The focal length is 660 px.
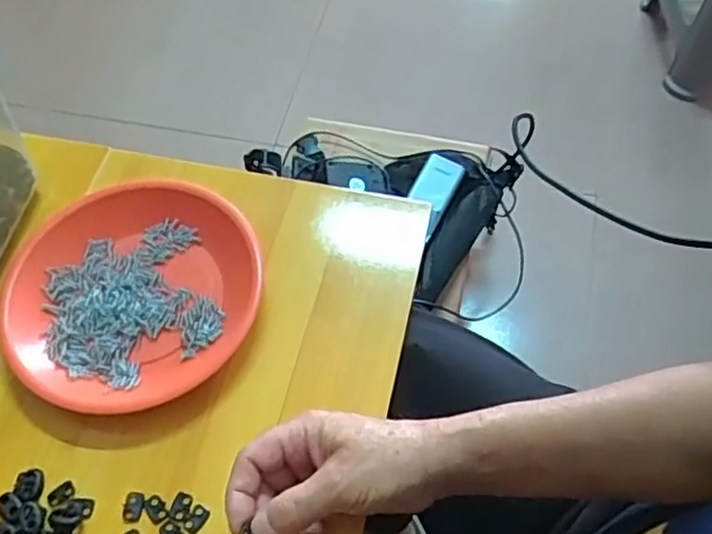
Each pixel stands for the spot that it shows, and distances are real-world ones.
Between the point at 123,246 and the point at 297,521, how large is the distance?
28.7cm

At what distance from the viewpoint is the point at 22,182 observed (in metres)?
0.554

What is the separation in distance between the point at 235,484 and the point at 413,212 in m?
0.272

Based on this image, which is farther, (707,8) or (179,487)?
(707,8)

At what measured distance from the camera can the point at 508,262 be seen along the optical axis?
1.132 m

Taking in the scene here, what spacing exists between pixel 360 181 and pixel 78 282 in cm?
41.9

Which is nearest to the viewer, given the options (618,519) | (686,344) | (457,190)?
(618,519)

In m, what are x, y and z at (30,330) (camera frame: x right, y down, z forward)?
(-0.247, 0.048, 0.509)

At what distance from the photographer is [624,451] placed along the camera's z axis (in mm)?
389

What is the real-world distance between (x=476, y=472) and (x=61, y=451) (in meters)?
0.290

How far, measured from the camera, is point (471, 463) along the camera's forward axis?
39.0 centimetres

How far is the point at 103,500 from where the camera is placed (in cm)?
45.4

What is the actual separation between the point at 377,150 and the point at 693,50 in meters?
0.717

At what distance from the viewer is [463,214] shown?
860 mm

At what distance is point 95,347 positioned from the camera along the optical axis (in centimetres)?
50.3

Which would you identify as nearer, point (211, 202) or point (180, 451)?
point (180, 451)

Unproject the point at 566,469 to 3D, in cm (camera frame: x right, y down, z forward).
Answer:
(12.7, 12.2, 39.6)

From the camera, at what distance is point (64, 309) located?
1.707 feet

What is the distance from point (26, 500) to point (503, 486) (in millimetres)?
316

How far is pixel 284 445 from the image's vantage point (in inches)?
15.99

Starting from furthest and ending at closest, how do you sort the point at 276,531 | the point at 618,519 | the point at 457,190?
the point at 457,190, the point at 618,519, the point at 276,531

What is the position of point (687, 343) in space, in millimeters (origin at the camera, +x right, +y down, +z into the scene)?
(586, 136, 1156)

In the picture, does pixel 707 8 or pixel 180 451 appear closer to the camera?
pixel 180 451
